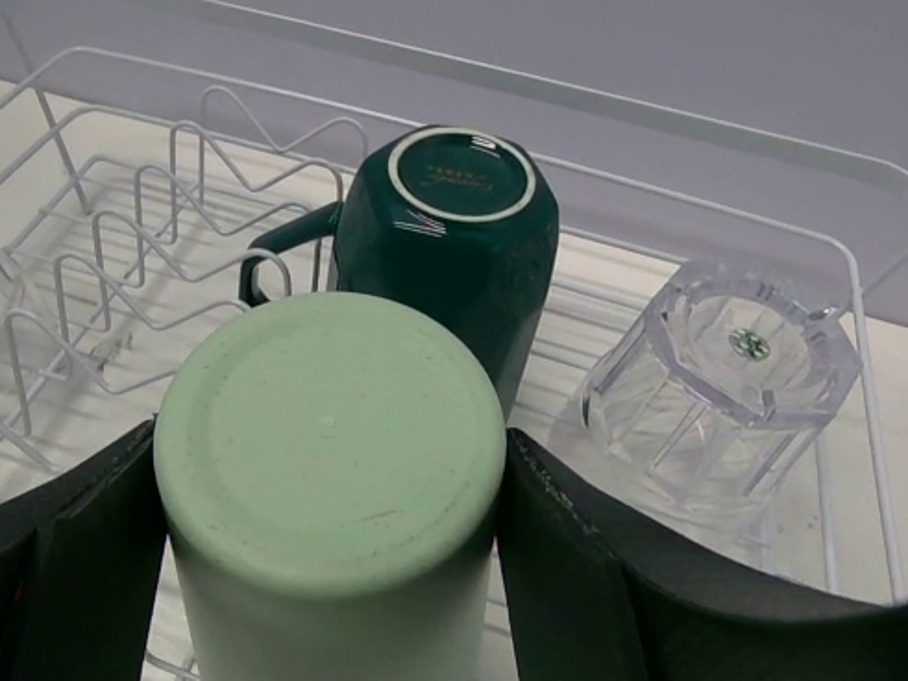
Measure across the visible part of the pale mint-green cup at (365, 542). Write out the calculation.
True size ~ 5.2 cm
Edges: (172, 542), (490, 542)
Size in pixels = 490 - 172 = 318 px
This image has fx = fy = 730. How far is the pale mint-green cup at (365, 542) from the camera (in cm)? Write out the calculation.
Depth = focal length * true size / size in pixels = 730 * 5.2 / 318 = 11.9 cm
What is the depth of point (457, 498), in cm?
11.3
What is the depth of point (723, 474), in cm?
22.8
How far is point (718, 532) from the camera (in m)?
0.301
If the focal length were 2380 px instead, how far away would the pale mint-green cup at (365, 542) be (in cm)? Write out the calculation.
Depth = focal length * true size / size in pixels = 2380 * 5.2 / 318 = 38.9 cm
